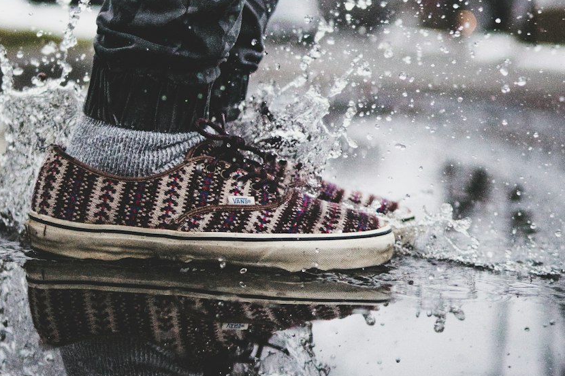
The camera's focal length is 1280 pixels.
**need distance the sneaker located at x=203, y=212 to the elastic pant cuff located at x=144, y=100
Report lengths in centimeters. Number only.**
10

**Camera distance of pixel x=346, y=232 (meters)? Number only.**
1.02

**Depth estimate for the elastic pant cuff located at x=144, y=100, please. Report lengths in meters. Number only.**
1.01

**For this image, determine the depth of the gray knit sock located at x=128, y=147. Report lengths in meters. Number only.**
1.01

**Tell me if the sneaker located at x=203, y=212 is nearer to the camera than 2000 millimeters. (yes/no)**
Yes.

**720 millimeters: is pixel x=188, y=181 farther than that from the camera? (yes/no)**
Yes.

